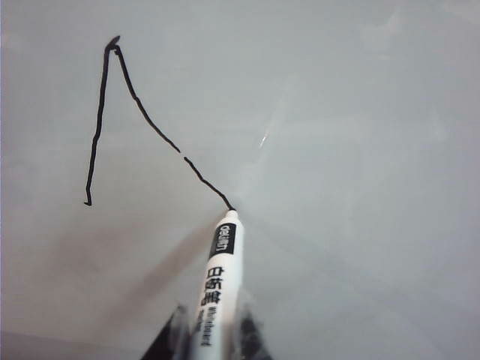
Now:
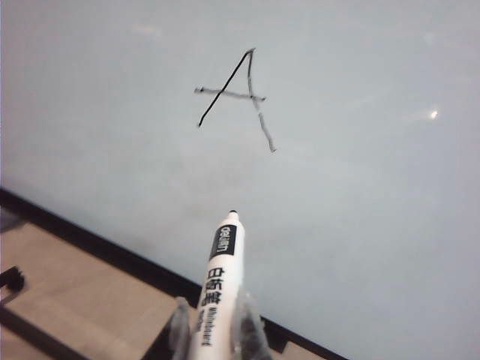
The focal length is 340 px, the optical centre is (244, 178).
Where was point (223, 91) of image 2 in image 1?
[101, 134]
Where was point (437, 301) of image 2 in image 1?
out of view
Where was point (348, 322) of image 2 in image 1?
out of view
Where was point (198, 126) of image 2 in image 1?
[88, 205]
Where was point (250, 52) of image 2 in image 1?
[115, 47]
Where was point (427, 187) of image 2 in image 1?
out of view
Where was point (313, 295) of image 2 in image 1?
out of view
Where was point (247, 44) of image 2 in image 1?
[102, 31]
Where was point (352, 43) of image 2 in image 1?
out of view
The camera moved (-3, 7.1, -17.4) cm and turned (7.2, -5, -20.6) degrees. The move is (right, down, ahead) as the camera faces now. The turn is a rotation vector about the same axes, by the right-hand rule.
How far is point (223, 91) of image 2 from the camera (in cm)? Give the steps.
Match in image 1: (101, 134)
Lens distortion: small
Corrected for the turn = (101, 134) rotated by (-7.2, 5, 20.6) degrees = (152, 137)
Parallax in x = 152 - 223 = -71 px
Pixels from centre = 152 - 244 = -92 px
Depth = (focal length * move right - pixels from centre * move ahead) / parallax = (340 * (-3) - (-92) * (-17.4)) / (-71) = (-1020 - 1600.8) / (-71) = -2620.8 / (-71) = 36.9 cm
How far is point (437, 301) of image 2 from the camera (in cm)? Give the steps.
Match in image 1: out of view, so can't triangulate
Estimated depth: about 33.7 cm
